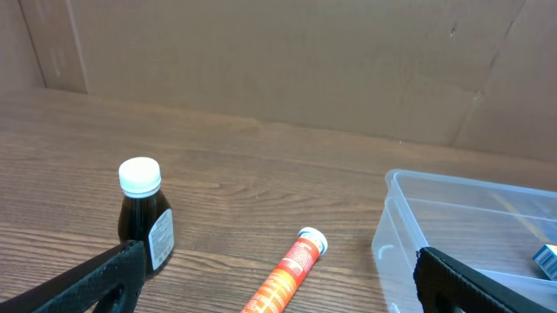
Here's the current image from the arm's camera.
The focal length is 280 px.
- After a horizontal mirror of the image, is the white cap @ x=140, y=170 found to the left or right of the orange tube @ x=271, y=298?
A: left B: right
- B
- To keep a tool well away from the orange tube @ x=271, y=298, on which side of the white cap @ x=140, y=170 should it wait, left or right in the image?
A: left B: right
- A
